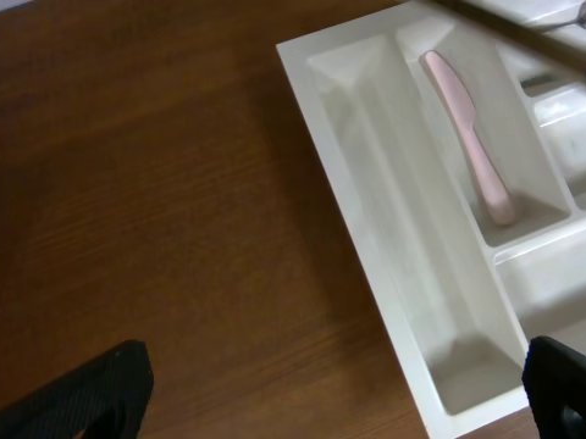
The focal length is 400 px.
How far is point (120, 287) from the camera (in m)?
0.34
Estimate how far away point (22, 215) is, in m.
0.34
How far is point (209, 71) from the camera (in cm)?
36.9
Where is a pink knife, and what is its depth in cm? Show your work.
Location: (495, 195)
Opposite edges: (436, 52), (508, 223)
Size in the image = sqrt((508 - 436)^2 + (223 - 52)^2) = 186 px
True size ≈ 17.3 cm
Distance from the camera = focal length * true size / size in the image = 400 * 17.3 / 186 = 37.2 cm
